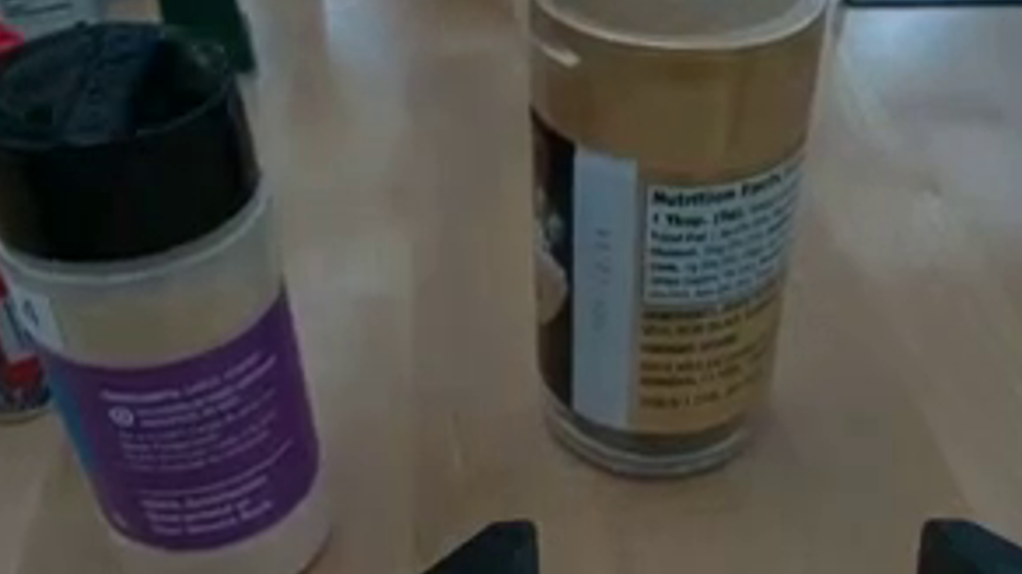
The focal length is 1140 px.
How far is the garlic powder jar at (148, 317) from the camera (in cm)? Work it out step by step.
Real span ≈ 4.4 cm
Opposite edges: (36, 348), (286, 280)
Apparent span = sqrt((286 - 36)^2 + (348 - 280)^2) = 259 px
Distance from the camera = focal length * real span / apparent span = 1140 * 4.4 / 259 = 19.4 cm
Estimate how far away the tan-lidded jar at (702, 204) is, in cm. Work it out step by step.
Real span ≈ 5.5 cm
Opposite edges: (533, 204), (796, 204)
Apparent span = 796 - 533 = 263 px
Distance from the camera = focal length * real span / apparent span = 1140 * 5.5 / 263 = 23.8 cm
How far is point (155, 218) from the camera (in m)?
0.18
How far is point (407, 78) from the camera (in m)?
0.43
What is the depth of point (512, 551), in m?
0.10
